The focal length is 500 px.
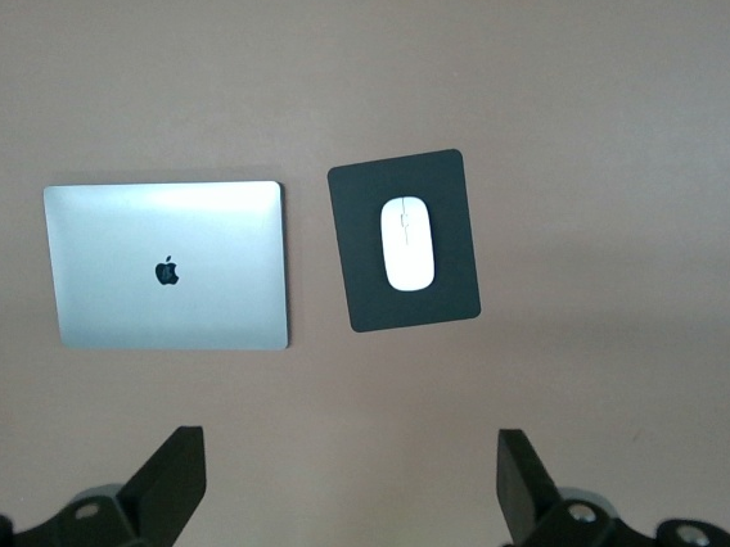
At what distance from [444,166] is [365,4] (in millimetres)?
209

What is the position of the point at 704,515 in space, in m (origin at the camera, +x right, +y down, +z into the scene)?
(0.444, 0.316, 0.635)

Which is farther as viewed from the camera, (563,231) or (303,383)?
(303,383)

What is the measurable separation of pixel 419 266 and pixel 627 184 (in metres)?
0.27

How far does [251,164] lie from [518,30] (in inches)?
13.92

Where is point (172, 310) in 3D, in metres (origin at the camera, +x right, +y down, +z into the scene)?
(-0.246, 0.046, 0.646)

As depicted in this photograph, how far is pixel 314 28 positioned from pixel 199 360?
1.438ft

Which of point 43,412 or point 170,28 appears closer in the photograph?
point 170,28

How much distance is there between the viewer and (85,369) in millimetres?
676

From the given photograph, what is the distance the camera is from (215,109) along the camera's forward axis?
1.992 ft

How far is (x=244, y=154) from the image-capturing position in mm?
613

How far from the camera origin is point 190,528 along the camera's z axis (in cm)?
70.0

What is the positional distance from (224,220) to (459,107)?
0.32m

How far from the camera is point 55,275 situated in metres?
0.65

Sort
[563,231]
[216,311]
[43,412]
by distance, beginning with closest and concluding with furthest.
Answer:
1. [563,231]
2. [216,311]
3. [43,412]

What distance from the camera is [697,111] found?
1.834 ft

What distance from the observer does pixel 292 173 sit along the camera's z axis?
611 millimetres

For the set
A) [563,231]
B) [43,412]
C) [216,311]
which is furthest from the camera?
[43,412]

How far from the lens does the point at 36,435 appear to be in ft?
2.29

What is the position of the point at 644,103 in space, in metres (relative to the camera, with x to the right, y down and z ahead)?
(0.326, -0.199, 0.562)

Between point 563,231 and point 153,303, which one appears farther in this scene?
point 153,303

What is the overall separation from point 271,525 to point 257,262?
14.41 inches

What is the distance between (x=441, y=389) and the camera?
2.094 feet
